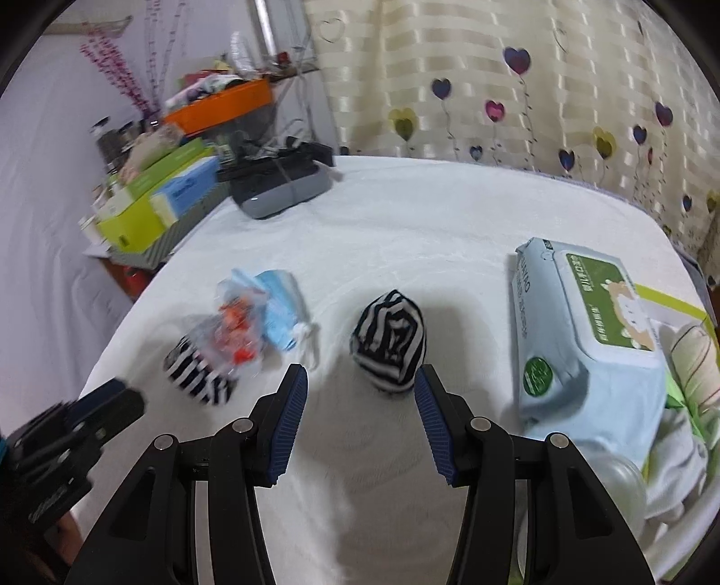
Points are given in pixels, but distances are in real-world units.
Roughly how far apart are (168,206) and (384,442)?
1.496 ft

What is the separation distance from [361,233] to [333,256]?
4.4 cm

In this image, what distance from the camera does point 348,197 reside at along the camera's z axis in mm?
347

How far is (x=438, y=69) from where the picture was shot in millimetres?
369

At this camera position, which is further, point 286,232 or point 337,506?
point 286,232

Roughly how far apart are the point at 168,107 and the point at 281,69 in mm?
310

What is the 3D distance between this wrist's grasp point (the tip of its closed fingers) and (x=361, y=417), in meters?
0.05

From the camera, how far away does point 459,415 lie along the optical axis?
0.269ft

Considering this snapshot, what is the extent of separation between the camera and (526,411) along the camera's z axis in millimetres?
130

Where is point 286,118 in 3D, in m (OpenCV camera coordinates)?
(-0.190, -0.491, 0.607)

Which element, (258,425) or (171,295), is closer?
(258,425)

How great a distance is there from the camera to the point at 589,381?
0.286 ft

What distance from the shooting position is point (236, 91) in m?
0.45

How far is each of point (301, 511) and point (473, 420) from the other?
122mm

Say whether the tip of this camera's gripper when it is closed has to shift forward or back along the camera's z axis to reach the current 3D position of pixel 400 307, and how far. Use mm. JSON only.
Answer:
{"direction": "forward", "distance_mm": 53}

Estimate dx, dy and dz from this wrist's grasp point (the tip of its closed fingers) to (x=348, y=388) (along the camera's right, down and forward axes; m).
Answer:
(-0.008, 0.021, 0.050)

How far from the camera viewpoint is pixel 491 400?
155mm

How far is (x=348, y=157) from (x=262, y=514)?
0.51m

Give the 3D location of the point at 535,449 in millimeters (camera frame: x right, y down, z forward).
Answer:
(55, 46, 64)

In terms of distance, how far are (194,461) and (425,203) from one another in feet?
1.07

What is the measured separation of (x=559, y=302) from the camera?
12.4 cm

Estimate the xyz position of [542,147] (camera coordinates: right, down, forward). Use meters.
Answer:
(0.398, -0.332, 0.430)

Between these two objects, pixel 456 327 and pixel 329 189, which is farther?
pixel 329 189

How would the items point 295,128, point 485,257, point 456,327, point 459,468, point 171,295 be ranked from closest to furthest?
1. point 459,468
2. point 456,327
3. point 485,257
4. point 171,295
5. point 295,128

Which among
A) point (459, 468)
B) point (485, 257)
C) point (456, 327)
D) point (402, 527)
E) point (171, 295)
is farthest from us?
point (171, 295)

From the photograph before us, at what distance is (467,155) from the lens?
49.5 cm

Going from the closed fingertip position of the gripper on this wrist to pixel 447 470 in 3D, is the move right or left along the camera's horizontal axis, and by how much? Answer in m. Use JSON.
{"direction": "right", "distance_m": 0.025}
